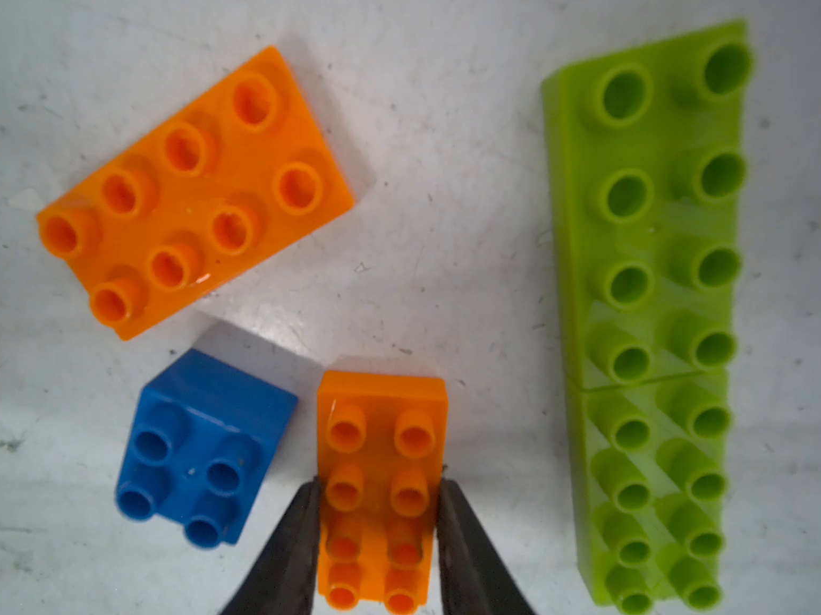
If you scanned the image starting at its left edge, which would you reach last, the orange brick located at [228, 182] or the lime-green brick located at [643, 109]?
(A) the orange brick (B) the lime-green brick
B
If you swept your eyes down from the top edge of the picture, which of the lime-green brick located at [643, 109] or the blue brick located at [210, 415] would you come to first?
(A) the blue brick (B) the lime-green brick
B
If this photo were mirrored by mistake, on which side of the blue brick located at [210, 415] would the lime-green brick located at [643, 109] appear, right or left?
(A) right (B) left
B
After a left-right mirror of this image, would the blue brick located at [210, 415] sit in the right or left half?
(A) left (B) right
B
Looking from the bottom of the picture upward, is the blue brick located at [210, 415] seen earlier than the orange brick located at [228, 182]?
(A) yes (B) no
A
